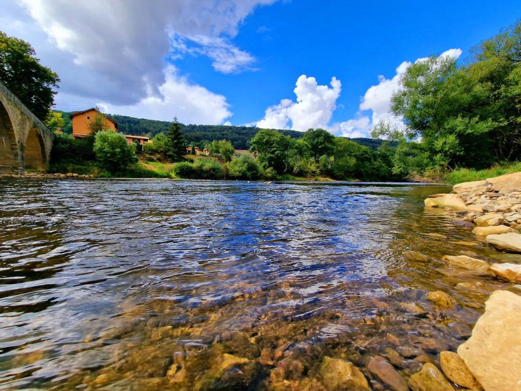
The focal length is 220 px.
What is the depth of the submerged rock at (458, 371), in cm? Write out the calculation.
Edge pixels: (446, 350), (474, 390)
Physical size ≈ 36.7 cm
Size in pixels = sqrt((474 - 446)^2 + (390 - 350)^2) = 49 px
Distance = focal length * physical size / size in pixels = 220 * 36.7 / 49 = 164.8 cm
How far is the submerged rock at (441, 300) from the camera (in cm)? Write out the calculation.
Edge pixels: (427, 293), (454, 305)
Physical size ≈ 35.0 cm
Size in pixels = sqrt((454 - 427)^2 + (305 - 293)^2) = 30 px
Distance = focal length * physical size / size in pixels = 220 * 35.0 / 30 = 256.7 cm
